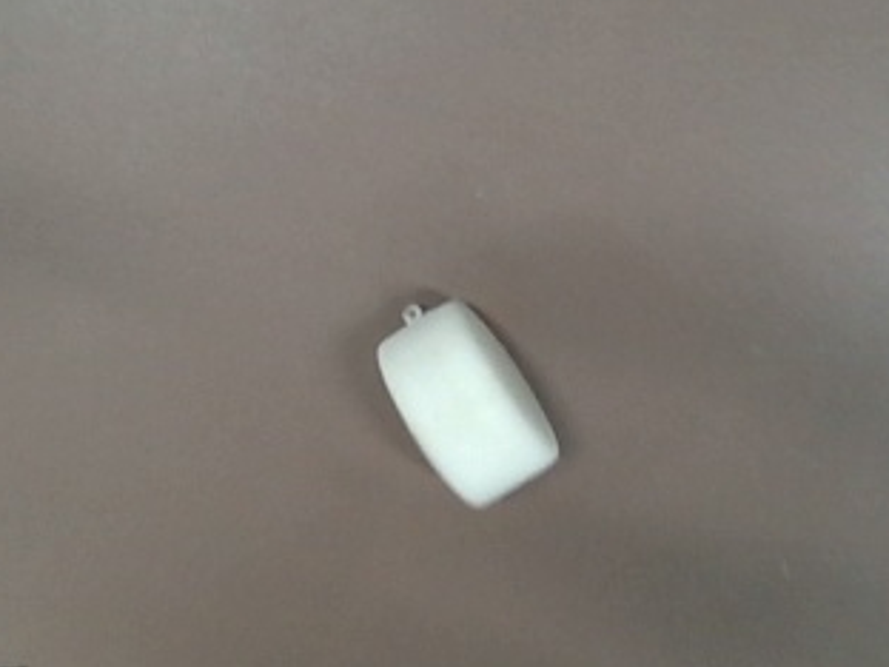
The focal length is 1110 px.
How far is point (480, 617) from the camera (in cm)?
39.7
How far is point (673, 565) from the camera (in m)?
0.392
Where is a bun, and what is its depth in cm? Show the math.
Position in the image: (468, 403)
Edge pixels: (409, 429), (516, 365)
Size in the image = sqrt((516 - 409)**2 + (429 - 365)**2) = 125 px
Real size ~ 4.0 cm
Distance = focal length * real size / size in the image = 1110 * 4.0 / 125 = 35.5 cm
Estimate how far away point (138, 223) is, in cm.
37.0
